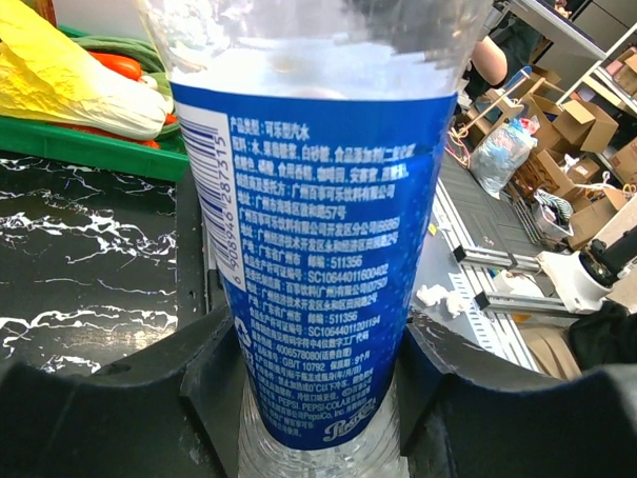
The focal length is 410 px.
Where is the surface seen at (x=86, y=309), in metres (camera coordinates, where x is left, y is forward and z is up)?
(0.257, 0.455, -0.078)

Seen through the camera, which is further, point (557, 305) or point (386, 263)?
point (557, 305)

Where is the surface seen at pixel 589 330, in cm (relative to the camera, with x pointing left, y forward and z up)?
(-59.4, 88.1, -20.0)

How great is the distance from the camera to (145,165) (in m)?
0.58

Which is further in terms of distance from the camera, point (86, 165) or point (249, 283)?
point (86, 165)

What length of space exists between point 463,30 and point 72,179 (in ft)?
1.99

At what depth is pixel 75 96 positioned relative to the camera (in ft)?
1.60

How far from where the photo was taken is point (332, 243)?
6.7cm

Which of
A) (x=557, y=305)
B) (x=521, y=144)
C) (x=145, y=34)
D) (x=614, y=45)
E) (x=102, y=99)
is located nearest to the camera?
(x=102, y=99)

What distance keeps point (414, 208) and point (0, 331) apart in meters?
0.48

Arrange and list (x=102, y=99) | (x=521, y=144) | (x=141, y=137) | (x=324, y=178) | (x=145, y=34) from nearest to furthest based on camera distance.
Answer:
1. (x=324, y=178)
2. (x=102, y=99)
3. (x=141, y=137)
4. (x=145, y=34)
5. (x=521, y=144)

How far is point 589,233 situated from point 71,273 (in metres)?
3.43

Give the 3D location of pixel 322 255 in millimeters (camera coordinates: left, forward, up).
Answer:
(-1, 68, -3)

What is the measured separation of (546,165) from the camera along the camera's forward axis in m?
3.32

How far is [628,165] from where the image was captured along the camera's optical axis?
10.749 ft

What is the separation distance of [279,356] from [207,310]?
45.8 centimetres

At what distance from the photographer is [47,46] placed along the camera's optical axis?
1.516 feet

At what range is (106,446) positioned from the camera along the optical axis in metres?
0.03

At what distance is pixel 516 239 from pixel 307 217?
3115 millimetres

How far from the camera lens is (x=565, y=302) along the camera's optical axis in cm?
89.2

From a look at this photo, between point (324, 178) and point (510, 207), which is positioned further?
point (510, 207)

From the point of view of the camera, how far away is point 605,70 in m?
3.78

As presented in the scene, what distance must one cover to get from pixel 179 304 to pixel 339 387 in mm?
463
